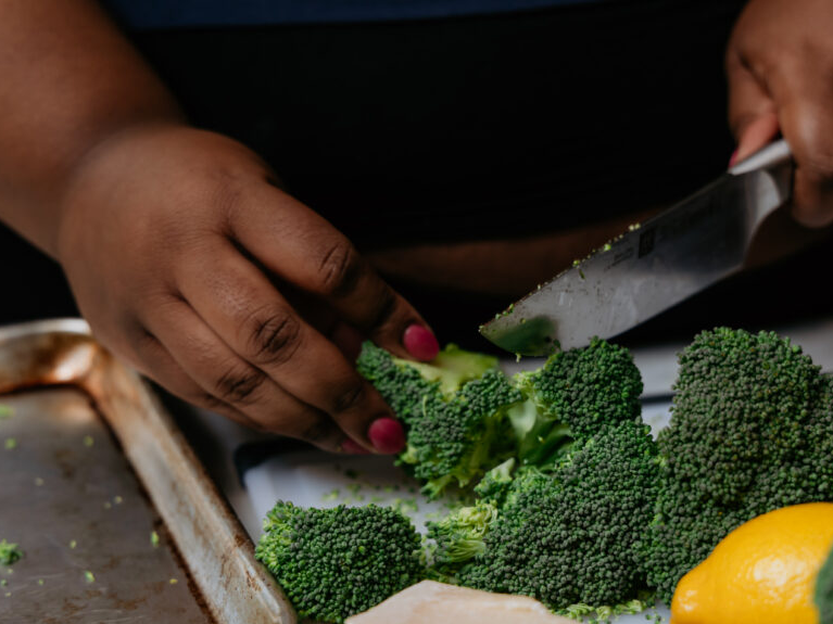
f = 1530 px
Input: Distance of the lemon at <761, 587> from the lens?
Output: Roughly 53.0 cm.
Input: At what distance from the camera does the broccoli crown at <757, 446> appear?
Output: That's 58.1 cm.
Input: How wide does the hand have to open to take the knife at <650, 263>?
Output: Roughly 3.8 cm.
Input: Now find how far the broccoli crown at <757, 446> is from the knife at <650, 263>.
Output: Approximately 10.4 cm.
